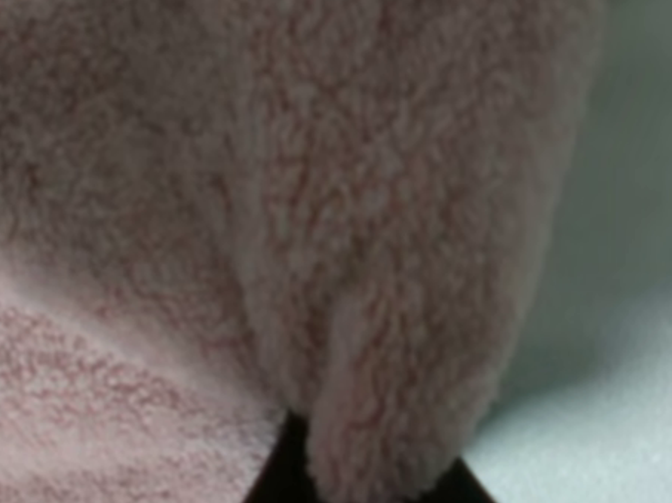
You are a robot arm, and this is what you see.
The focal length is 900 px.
[request] Say the depth of the surface at [166, 494].
[reply] 12.8 centimetres
[request] depth from camera for the towel seen at [135, 180]
[reply] 10.4 centimetres
[request] Estimate the distance between the camera and the surface at [380, 129].
[reply] 9.7 centimetres
[request] In this picture, how far from the camera is the surface at [330, 306]?
[reply] 10.5 centimetres
[request] What is the direct line distance between the surface at [417, 263] and the towel seen at [135, 180]?
[reply] 3.4 centimetres
[request] Calculate the distance from the surface at [218, 42] to the surface at [246, 368].
[reply] 4.2 centimetres
